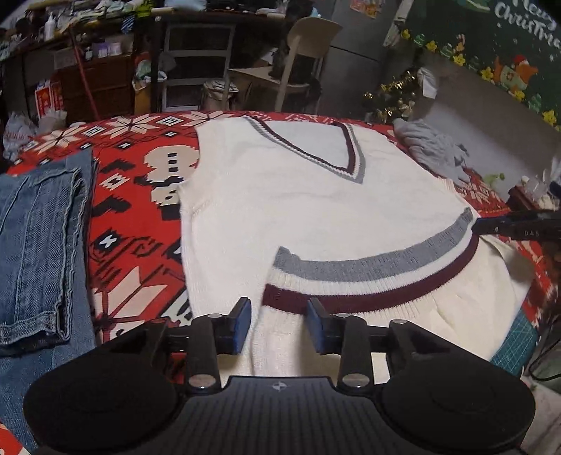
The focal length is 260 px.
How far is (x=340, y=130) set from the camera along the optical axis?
0.428m

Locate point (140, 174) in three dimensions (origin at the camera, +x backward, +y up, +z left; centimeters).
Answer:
(-25.0, 7.7, 15.4)

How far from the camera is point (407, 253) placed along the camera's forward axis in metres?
0.234

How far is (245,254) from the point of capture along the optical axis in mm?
195

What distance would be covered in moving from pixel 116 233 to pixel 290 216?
156 mm

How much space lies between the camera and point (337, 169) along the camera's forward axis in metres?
0.322

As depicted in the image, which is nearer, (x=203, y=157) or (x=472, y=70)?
(x=203, y=157)

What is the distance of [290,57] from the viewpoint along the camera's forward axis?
2.625 ft

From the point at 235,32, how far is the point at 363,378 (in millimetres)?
1895

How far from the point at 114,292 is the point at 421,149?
1.726ft

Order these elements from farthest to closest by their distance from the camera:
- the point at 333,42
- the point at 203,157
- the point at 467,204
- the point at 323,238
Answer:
the point at 333,42
the point at 467,204
the point at 203,157
the point at 323,238

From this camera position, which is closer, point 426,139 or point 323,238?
point 323,238

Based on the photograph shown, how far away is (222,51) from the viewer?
53.03 inches

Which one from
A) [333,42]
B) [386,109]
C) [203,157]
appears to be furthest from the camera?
[386,109]

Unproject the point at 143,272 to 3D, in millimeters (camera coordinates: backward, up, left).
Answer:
(-175, -21, 101)

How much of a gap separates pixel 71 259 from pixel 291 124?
36.8 centimetres

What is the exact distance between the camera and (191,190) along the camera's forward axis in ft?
0.755

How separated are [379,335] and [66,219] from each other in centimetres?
21.9

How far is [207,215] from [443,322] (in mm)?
223

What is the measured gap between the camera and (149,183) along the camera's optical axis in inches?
9.54

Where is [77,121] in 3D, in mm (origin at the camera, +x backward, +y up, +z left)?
(-1106, 756, 1246)

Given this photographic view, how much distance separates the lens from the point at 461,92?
1.000 metres

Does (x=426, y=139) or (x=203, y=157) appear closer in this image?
(x=203, y=157)
